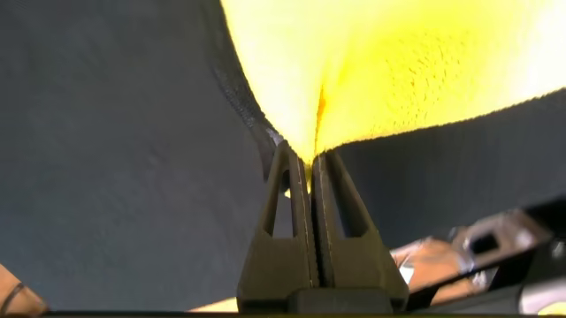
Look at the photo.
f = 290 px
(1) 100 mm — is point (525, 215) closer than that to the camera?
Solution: Nope.
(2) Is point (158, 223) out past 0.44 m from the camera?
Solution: Nope.
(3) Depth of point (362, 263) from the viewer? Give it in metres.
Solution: Around 0.071 m.
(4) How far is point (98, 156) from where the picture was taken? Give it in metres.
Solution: Around 0.244 m.
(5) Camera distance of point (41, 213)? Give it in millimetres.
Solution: Around 271 mm.
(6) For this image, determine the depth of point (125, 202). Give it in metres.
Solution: Around 0.264 m.
